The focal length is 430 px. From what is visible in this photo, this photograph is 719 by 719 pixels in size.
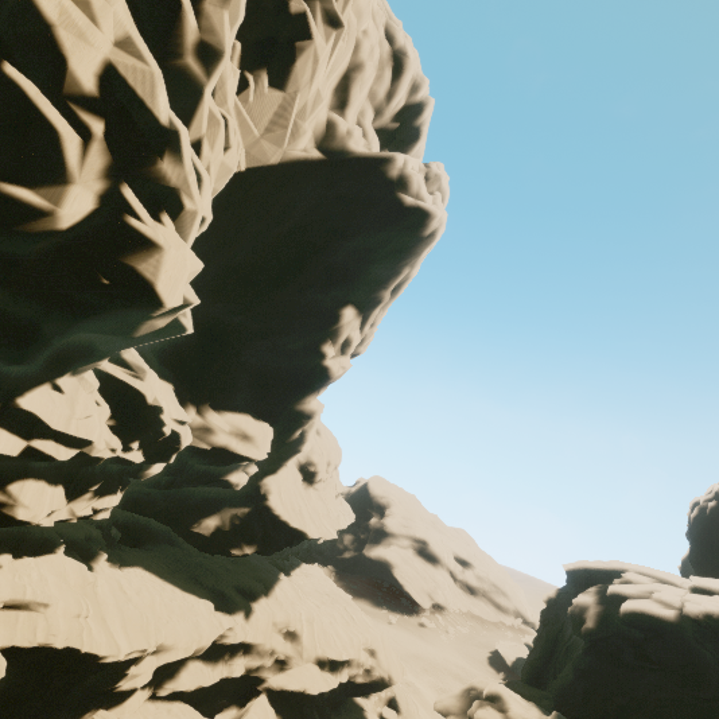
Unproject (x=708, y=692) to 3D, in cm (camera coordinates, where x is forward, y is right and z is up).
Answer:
(2483, 1890, -1802)

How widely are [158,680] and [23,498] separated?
1483 cm

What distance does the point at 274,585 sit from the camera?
34527 mm

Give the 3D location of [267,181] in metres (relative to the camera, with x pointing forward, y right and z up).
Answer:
(20.78, -4.60, 8.86)

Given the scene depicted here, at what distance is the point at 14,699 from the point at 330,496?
26723mm

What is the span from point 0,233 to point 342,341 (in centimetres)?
2526

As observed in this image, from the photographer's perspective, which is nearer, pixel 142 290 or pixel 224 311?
pixel 142 290

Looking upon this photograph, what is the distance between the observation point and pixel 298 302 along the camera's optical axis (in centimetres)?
2711

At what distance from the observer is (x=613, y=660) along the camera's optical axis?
92.1 ft

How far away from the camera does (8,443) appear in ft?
35.8

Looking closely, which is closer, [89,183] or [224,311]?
[89,183]

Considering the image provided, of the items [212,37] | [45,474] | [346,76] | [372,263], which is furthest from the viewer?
[372,263]

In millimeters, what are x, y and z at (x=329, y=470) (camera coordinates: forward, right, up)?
(41281, -2999, -10424)

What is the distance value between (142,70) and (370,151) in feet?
66.6

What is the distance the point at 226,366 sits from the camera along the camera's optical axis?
2547 centimetres

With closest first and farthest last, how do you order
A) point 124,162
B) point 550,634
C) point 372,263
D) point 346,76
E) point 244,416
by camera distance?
point 124,162
point 346,76
point 244,416
point 372,263
point 550,634

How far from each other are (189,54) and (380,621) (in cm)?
7434

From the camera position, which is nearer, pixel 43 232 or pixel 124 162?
pixel 43 232

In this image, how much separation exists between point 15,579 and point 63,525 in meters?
8.44

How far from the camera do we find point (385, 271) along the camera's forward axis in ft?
102

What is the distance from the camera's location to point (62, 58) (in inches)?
272

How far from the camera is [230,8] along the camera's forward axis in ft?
35.3

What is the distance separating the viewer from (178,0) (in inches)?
382
